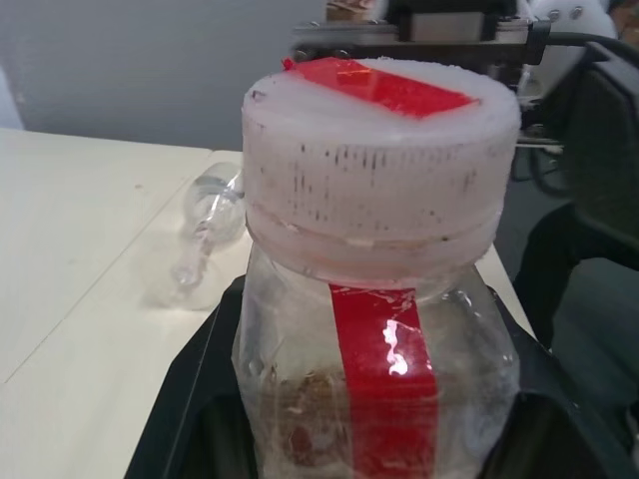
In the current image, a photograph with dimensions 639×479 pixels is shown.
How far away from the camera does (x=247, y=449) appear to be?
64 millimetres

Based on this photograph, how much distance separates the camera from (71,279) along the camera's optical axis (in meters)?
0.356

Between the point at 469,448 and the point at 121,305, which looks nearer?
the point at 469,448

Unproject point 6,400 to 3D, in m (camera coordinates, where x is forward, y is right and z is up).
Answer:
(0.255, -0.209, -0.105)

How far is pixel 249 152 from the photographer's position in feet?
0.204

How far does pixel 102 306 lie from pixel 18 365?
7.0 cm

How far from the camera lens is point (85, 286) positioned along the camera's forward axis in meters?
0.349

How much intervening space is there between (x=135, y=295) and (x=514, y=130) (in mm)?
348

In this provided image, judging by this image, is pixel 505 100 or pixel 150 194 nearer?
pixel 505 100

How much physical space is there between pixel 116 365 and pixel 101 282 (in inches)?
4.06

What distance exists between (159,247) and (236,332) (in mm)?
364

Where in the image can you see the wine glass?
[205,235]

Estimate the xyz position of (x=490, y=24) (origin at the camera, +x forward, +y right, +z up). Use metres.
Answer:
(0.111, 0.048, 0.062)

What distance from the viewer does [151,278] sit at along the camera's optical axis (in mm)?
361

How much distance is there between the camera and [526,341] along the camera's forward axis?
0.067 m

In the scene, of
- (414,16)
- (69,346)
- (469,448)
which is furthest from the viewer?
(69,346)

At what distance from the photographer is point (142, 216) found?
1.476 feet

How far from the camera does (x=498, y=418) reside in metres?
0.061
